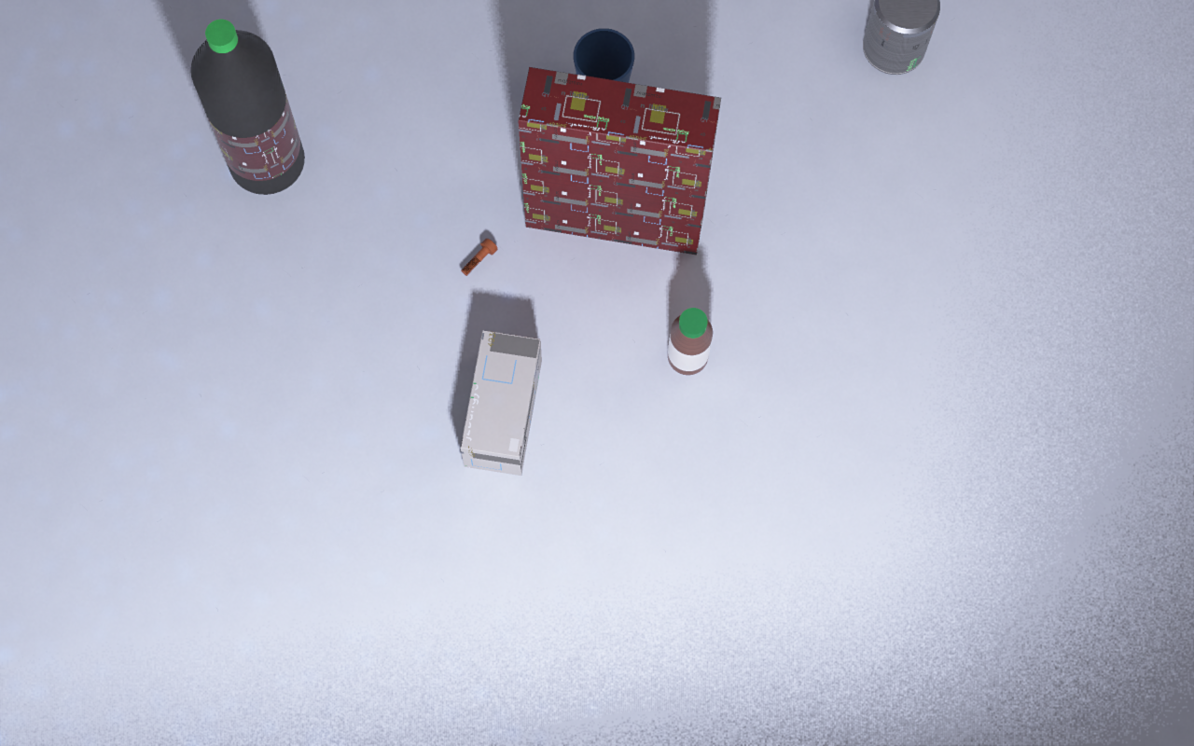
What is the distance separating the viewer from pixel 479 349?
7.088ft

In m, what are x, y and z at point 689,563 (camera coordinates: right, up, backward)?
(0.100, -0.206, -2.169)

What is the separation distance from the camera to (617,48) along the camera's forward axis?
2.266 metres

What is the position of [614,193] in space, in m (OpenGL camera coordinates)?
(0.018, 0.192, -2.150)

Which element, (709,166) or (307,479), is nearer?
(709,166)

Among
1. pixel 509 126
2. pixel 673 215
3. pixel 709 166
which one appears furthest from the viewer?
pixel 509 126

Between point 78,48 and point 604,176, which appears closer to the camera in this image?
point 604,176

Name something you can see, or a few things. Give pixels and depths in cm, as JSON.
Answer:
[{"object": "bottle", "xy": [247, 108], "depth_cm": 208.8}]

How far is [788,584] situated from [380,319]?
0.540 m

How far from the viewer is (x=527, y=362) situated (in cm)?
215.6

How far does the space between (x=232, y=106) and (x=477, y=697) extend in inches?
26.27

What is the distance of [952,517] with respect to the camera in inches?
86.09

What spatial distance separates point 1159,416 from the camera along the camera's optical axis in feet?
7.296

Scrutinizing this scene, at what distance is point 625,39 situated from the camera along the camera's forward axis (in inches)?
88.05

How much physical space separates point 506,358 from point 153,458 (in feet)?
1.332

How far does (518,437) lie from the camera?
2.130 meters

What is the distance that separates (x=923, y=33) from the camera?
225.5 cm

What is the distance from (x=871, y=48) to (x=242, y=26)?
73.6 cm
